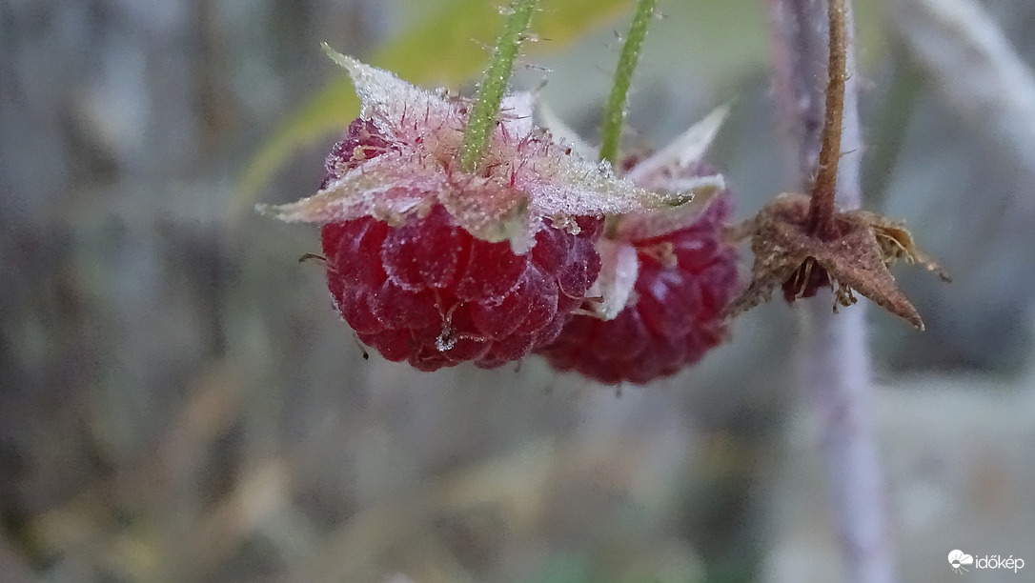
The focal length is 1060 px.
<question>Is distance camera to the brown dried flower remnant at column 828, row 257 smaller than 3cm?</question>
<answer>no</answer>
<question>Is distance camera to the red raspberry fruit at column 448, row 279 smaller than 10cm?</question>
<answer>yes</answer>
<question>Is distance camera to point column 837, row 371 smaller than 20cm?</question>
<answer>yes</answer>
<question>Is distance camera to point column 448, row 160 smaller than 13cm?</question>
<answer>yes</answer>
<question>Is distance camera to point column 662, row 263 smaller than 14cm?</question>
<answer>yes</answer>
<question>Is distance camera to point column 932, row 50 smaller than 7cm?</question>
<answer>no</answer>
